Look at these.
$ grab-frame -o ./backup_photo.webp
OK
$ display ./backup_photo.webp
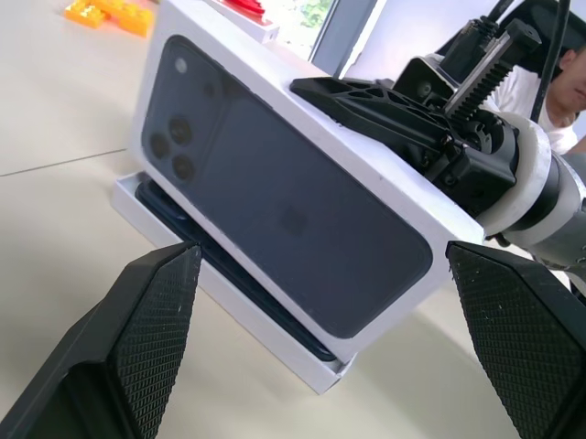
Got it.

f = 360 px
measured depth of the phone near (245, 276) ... 20.0 centimeters.
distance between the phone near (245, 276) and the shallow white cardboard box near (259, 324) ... 2.7 centimeters.
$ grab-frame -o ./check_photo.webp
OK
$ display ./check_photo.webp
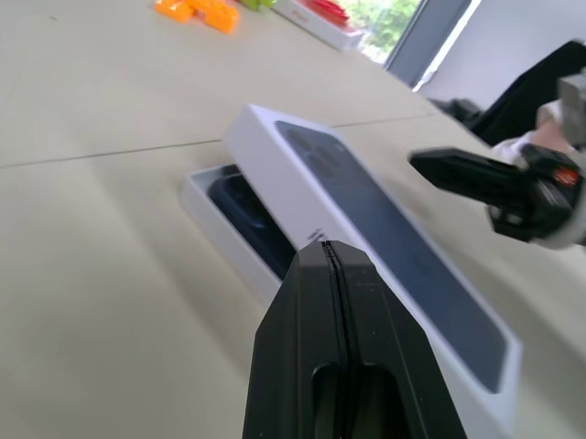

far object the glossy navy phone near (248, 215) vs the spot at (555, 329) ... The spot at (555, 329).
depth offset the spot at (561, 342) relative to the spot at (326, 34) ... -28.5 centimeters.
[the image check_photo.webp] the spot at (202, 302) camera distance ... 16.0 centimeters.
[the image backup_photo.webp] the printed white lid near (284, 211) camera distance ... 16.5 centimeters.
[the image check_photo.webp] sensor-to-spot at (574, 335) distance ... 28.2 centimeters.
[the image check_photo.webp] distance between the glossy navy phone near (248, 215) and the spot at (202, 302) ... 4.8 centimeters.
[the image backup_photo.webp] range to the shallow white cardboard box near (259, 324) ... 19.4 centimeters.
